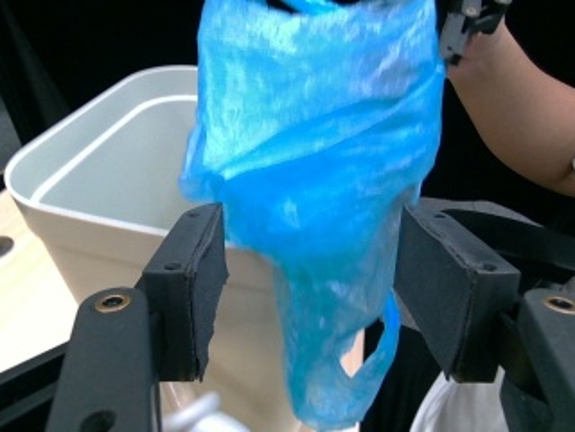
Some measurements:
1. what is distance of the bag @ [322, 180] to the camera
About 13.3cm from the camera.
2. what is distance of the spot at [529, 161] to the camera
About 44.6cm from the camera.
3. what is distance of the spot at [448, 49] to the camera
About 20.5cm from the camera.
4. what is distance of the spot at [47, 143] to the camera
About 19.4cm from the camera.
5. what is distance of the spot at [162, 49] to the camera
About 132.8cm from the camera.
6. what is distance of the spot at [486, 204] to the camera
About 152.1cm from the camera.
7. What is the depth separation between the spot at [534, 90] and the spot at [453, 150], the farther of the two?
It's 96.8cm deeper.
